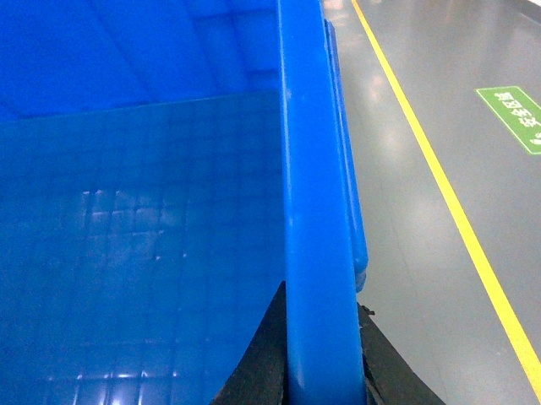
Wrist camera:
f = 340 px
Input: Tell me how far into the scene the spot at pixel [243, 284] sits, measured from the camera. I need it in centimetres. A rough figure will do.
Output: 24 cm
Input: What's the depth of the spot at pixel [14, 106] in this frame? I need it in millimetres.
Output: 307 mm
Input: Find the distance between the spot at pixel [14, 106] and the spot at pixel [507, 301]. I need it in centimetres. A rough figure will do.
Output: 145 cm
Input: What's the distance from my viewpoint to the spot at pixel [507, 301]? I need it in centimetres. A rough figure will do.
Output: 120 cm
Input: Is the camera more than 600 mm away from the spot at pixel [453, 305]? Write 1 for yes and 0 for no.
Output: 1
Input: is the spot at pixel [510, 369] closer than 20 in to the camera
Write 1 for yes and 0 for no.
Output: 0
